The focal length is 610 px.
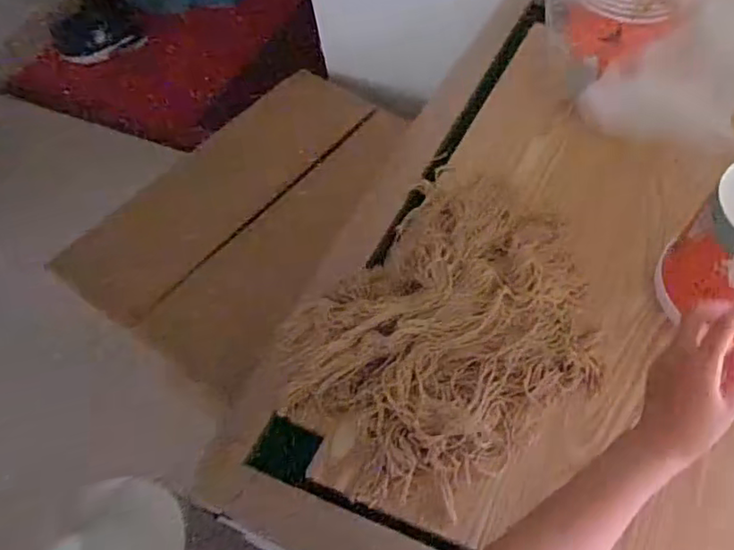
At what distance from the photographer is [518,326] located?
1.953 feet

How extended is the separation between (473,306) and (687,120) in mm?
416

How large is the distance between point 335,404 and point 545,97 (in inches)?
19.28

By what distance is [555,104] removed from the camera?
789mm

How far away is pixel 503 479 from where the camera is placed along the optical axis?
0.56 meters

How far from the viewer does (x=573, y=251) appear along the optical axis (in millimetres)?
690

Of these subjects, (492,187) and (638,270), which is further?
(492,187)

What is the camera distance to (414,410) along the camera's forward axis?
0.57 metres

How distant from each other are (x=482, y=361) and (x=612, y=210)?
294mm

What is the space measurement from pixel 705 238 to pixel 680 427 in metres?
0.21

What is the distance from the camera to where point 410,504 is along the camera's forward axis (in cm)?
55.8

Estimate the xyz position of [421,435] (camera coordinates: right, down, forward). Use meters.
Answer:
(0.054, 0.150, 0.564)

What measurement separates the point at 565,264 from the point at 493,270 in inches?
3.91

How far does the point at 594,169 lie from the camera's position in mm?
753

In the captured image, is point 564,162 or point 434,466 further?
point 564,162

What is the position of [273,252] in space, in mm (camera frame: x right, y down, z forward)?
(-109, -27, 802)

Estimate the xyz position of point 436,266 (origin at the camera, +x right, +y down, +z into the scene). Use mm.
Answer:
(77, -8, 634)

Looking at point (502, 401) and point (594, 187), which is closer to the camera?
point (502, 401)

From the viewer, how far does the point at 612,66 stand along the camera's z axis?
742mm

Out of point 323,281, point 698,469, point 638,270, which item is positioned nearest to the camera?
point 698,469

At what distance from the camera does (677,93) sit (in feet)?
2.45

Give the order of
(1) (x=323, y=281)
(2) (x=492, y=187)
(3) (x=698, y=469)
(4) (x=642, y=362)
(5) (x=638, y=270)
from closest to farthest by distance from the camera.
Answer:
(3) (x=698, y=469)
(4) (x=642, y=362)
(5) (x=638, y=270)
(2) (x=492, y=187)
(1) (x=323, y=281)

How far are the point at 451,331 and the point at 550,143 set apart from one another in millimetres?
329
